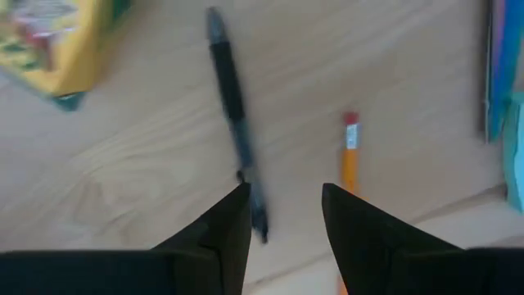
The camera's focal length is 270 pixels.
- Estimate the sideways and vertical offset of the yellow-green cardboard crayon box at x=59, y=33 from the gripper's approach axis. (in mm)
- 92 millimetres left, 63 millimetres up
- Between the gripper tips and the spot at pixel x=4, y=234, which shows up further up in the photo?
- The gripper tips
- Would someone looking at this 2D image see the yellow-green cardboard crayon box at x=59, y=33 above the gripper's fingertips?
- Yes
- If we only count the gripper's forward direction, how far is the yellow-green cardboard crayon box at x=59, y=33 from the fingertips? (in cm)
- Around 1.8 centimetres
